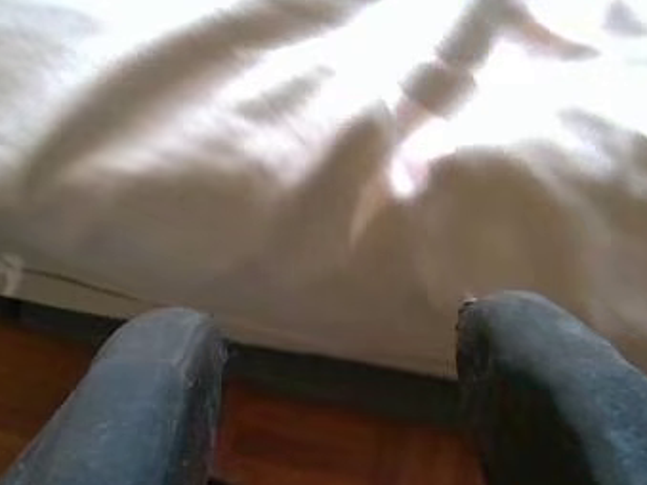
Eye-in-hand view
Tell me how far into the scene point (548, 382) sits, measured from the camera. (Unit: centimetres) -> 7.5
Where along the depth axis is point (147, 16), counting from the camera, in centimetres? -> 28.2
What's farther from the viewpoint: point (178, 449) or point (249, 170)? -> point (249, 170)
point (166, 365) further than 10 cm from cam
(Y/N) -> N
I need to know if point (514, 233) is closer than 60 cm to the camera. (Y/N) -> Y
